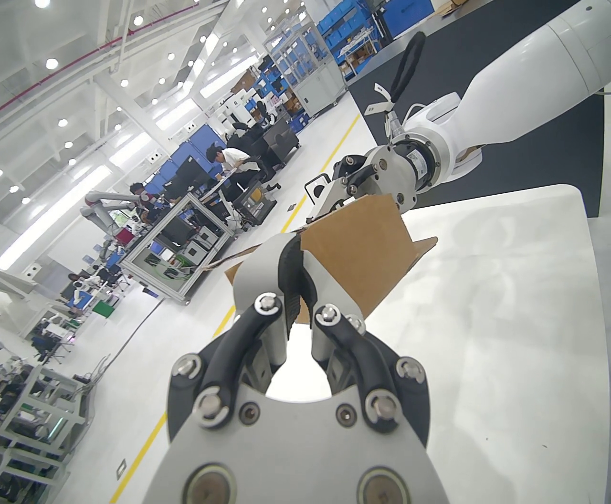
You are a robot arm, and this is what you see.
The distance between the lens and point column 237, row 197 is 2.98 meters.
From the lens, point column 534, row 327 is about 0.26 meters away.
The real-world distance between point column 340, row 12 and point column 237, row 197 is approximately 5.04 meters.
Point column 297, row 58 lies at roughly 4.72 meters from the camera.
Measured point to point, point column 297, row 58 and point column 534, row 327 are 6.20 meters apart.
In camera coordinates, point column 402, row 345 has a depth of 0.36 meters.
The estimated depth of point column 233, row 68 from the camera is 7.08 meters.
